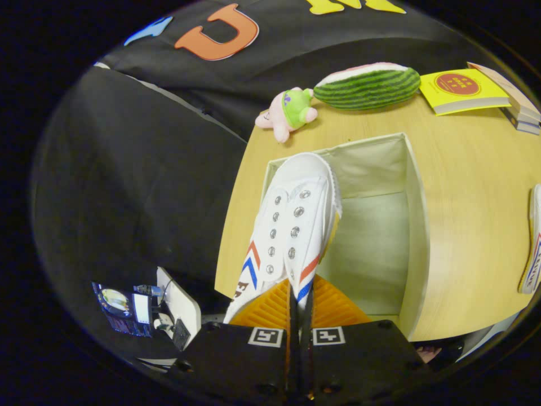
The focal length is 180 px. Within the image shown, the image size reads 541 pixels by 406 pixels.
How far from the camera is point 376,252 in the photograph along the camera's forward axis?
254 mm

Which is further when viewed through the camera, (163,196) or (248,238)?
(163,196)

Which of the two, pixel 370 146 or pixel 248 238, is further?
pixel 248 238

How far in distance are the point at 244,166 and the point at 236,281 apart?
42.2cm

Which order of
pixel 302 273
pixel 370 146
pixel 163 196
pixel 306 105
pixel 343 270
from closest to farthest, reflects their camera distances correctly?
pixel 302 273
pixel 370 146
pixel 343 270
pixel 306 105
pixel 163 196

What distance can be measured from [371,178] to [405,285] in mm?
209

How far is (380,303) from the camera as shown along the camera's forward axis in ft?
0.694

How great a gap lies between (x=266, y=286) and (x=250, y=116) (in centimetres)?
84.3

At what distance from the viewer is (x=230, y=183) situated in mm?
980

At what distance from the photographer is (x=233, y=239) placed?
0.500 m

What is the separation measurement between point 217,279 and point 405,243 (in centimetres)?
49.5

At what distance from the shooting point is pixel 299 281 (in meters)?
0.108

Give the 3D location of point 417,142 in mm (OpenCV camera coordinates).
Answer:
(302, -153, 268)

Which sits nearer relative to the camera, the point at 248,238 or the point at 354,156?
the point at 354,156

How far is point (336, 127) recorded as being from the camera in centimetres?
43.0

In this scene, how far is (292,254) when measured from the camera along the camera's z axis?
12.4cm

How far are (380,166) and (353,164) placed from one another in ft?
0.127

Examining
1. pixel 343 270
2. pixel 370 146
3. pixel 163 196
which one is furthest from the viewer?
pixel 163 196

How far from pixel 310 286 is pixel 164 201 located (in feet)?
2.860

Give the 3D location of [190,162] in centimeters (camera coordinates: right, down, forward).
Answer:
(-40.0, -22.2, 80.9)

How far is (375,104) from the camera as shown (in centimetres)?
32.0

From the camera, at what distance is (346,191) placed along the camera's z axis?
30.5 centimetres

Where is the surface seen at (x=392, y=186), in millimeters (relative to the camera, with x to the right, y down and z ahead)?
(200, -33, 251)
